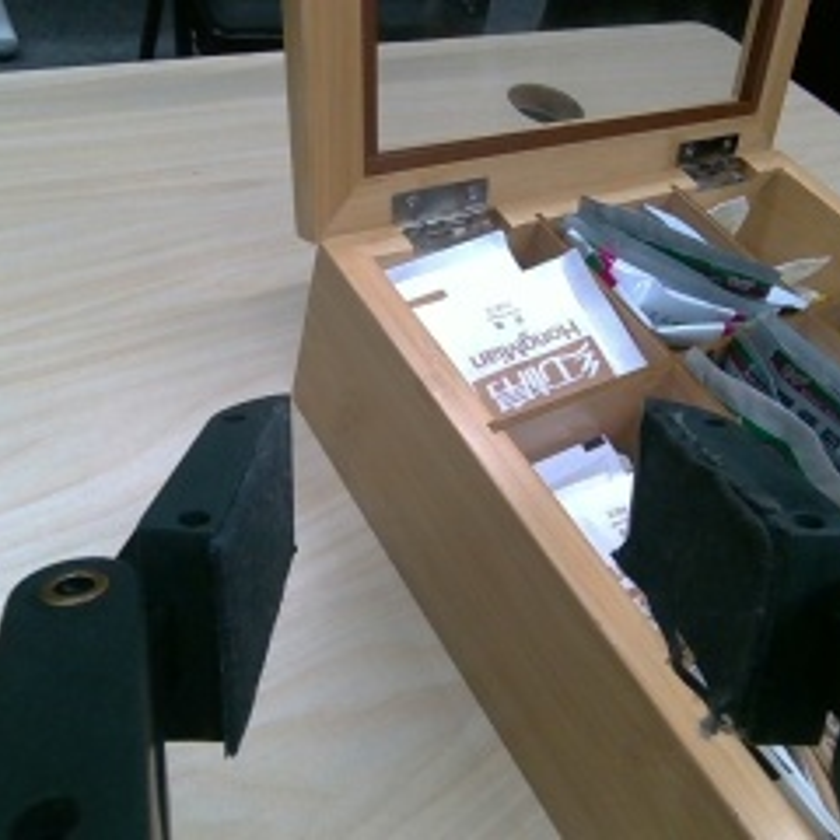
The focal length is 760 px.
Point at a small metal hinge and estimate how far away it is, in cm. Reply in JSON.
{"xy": [442, 215], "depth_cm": 24.8}
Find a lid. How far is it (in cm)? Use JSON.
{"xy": [421, 103], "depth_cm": 24.9}
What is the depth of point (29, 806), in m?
0.05
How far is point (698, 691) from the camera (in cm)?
15.9
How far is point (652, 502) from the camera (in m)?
0.10
